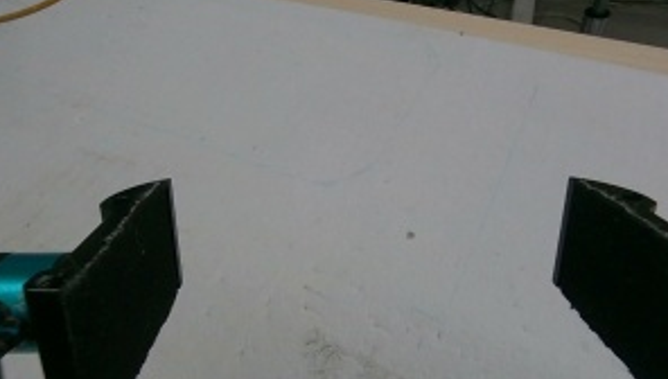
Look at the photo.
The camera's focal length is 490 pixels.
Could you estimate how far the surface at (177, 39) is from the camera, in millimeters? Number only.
417

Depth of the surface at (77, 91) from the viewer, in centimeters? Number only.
37

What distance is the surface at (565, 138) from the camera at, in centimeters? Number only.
30

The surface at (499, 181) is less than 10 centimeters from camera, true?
no

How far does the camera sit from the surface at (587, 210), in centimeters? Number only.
9

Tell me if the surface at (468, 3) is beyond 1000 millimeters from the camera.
yes

